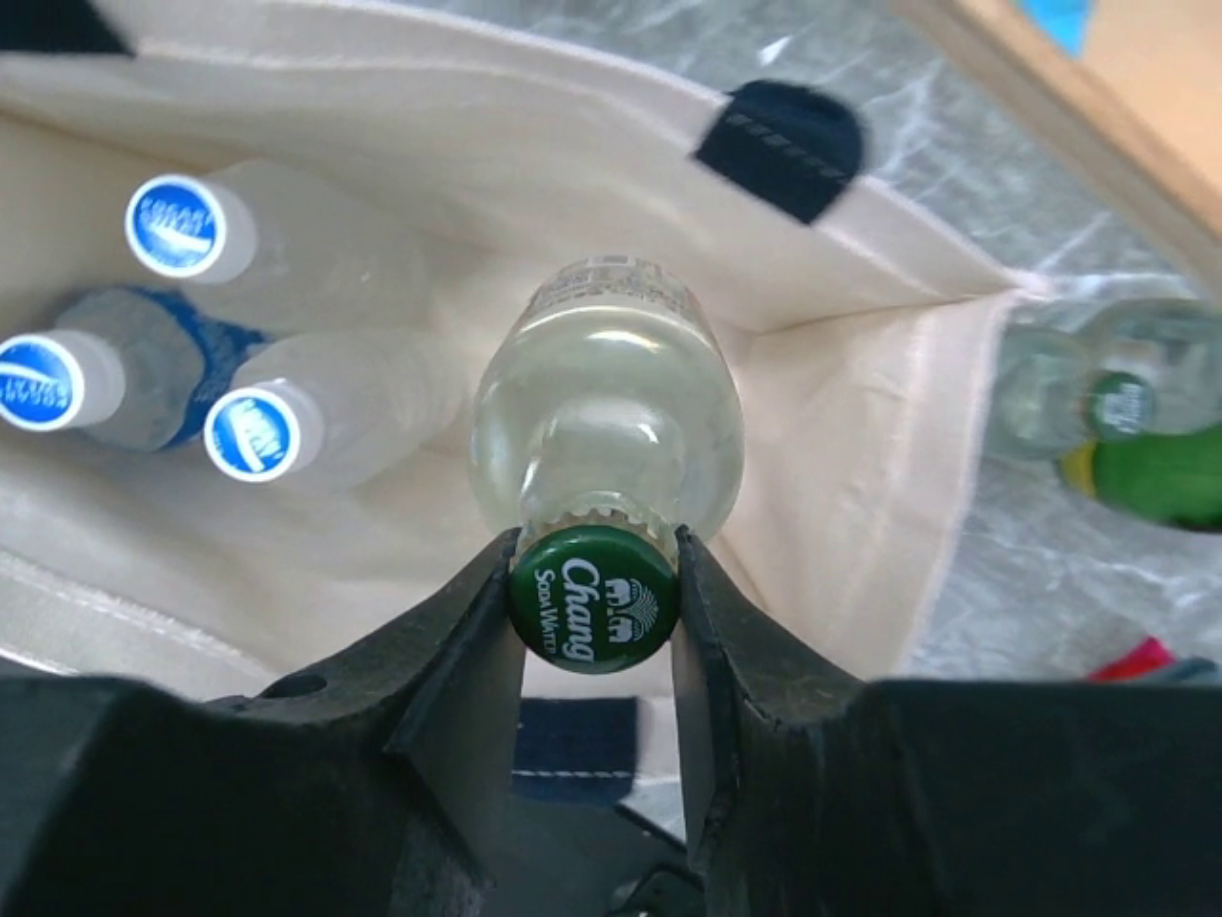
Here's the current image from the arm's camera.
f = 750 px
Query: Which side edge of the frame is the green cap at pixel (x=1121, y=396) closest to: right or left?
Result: right
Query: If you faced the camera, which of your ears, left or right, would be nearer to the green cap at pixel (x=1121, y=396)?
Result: left
